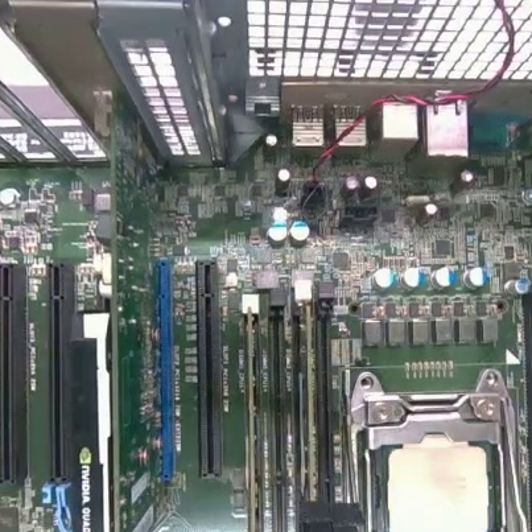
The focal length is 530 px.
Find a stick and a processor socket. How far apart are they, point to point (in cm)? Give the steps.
Stick: at (306, 411), depth ≈ 22.4 cm
Processor socket: at (441, 493), depth ≈ 22.1 cm
Offset across the image ≈ 6.7 cm
Depth offset = 22.4 − 22.1 = 0.3 cm
Straight-line distance = √(offset across the image² + depth offset²) = √(6.7² + 0.3²) = 6.7 cm
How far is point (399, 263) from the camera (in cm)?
23.0
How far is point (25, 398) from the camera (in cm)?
21.8
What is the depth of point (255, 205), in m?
0.228
